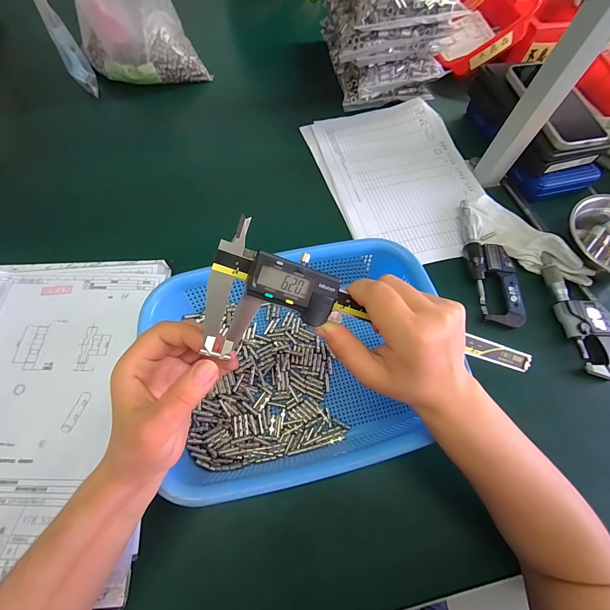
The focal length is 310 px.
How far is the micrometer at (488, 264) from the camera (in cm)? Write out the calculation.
Opposite edges: (466, 201), (505, 328)
True span ~ 17.6 cm
Span in pixels = sqrt((505 - 466)**2 + (328 - 201)**2) = 133 px
Distance = focal length * true span / span in pixels = 310 * 17.6 / 133 = 41.0 cm
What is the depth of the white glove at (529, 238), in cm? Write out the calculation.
Opposite edges: (470, 211), (592, 282)
True span ~ 19.0 cm
Span in pixels = sqrt((592 - 470)**2 + (282 - 211)**2) = 141 px
Distance = focal length * true span / span in pixels = 310 * 19.0 / 141 = 41.8 cm
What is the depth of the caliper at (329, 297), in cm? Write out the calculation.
Opposite edges: (236, 231), (526, 372)
True span ~ 24.2 cm
Span in pixels = sqrt((526 - 236)**2 + (372 - 231)**2) = 322 px
Distance = focal length * true span / span in pixels = 310 * 24.2 / 322 = 23.3 cm
